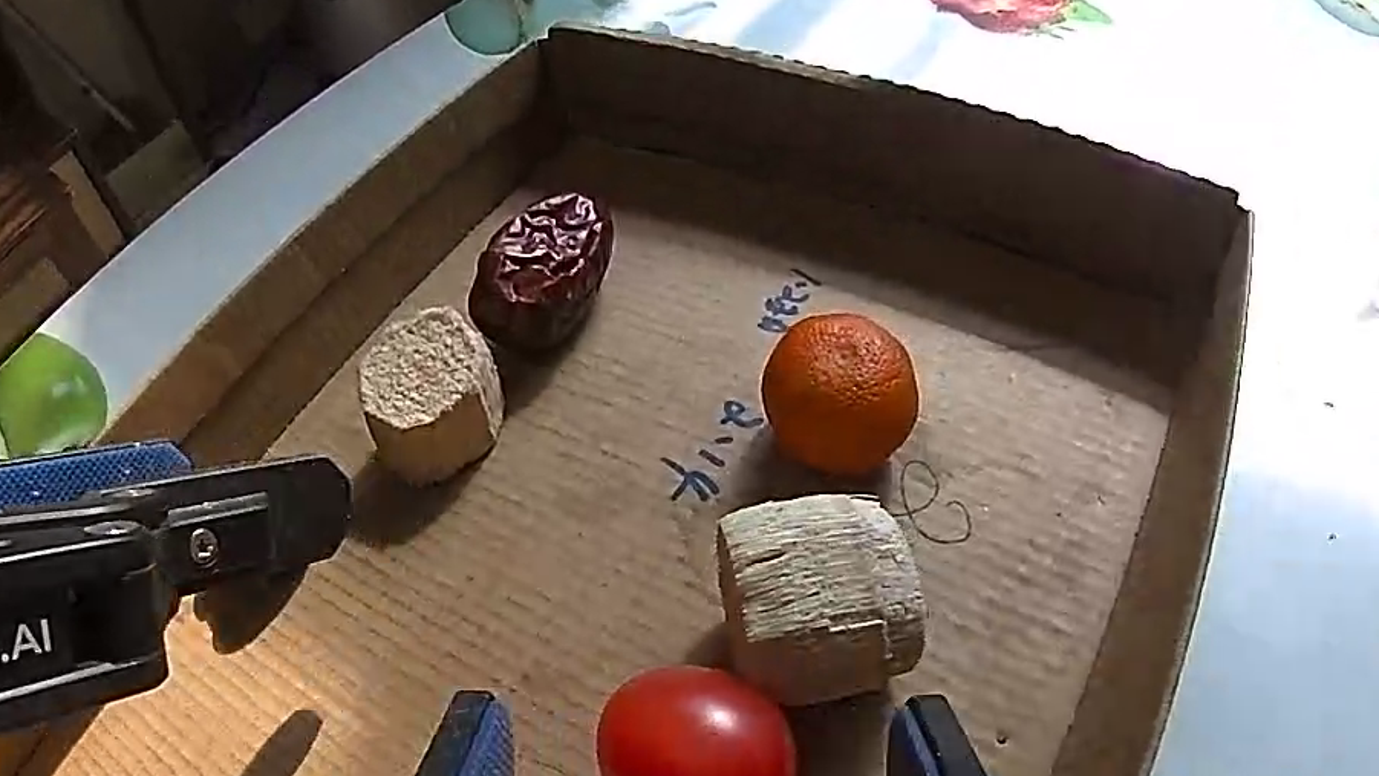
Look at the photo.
- The tangerine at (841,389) is where the wrinkled red date has to end up. Which way does it move, left or right?
= right
- In this photo, would you say the tangerine is down or up from the wrinkled red date?
= down
- Would the wrinkled red date turn out narrow enough for fingers spreading to 6 cm? (yes/no)
= Yes
